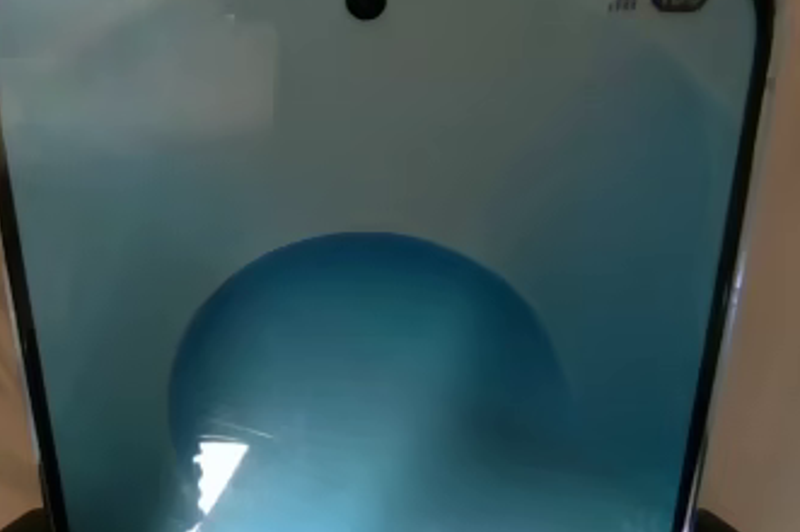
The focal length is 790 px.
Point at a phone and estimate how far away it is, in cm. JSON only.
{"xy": [368, 148], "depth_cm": 7.4}
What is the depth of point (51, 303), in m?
0.079
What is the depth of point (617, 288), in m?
0.078
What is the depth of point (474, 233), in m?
0.077
